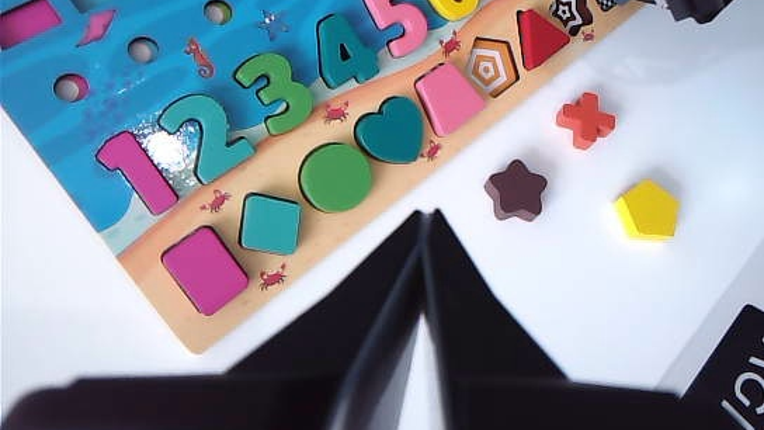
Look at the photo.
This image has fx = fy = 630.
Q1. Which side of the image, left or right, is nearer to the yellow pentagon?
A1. right

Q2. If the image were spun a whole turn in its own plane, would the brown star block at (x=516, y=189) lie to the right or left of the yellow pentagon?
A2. left

